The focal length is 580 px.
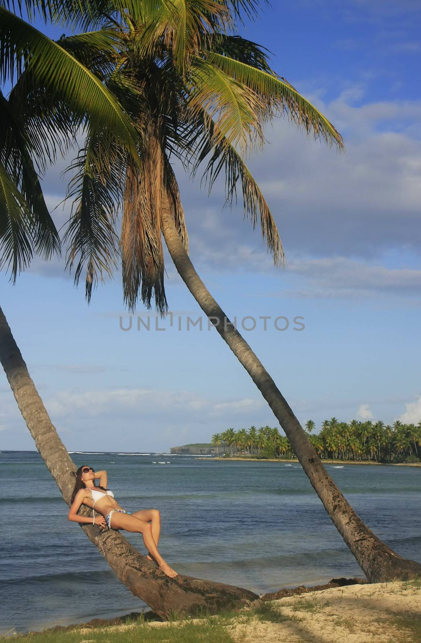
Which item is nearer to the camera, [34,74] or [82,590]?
[34,74]

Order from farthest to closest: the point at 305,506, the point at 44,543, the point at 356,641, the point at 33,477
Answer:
the point at 33,477, the point at 305,506, the point at 44,543, the point at 356,641

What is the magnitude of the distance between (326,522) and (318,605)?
18.6 m

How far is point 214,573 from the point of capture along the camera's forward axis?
12.8 meters

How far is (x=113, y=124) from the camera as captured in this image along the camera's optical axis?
6.89 meters

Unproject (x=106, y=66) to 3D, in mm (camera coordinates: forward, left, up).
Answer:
(8945, 1593, 3897)

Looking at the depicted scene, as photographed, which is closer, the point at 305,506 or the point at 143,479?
the point at 305,506

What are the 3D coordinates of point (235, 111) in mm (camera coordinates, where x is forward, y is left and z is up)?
(7859, -330, 2824)

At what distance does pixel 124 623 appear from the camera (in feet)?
19.9

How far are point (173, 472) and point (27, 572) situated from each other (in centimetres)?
6336

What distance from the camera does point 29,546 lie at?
667 inches

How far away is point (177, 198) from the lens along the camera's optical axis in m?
9.75

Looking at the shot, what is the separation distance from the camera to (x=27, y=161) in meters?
8.03

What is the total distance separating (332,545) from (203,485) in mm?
35063

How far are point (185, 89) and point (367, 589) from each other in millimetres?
7185

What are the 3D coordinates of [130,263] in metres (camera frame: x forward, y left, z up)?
(9.24, 1.26, 0.92)

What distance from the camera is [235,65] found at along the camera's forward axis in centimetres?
902

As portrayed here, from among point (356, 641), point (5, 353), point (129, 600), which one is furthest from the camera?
point (129, 600)

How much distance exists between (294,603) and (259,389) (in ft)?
9.34

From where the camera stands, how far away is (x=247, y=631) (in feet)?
16.0

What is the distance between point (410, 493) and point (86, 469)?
3994 cm

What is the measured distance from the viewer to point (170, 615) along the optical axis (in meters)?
5.43

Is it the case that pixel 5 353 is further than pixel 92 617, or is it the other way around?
pixel 92 617
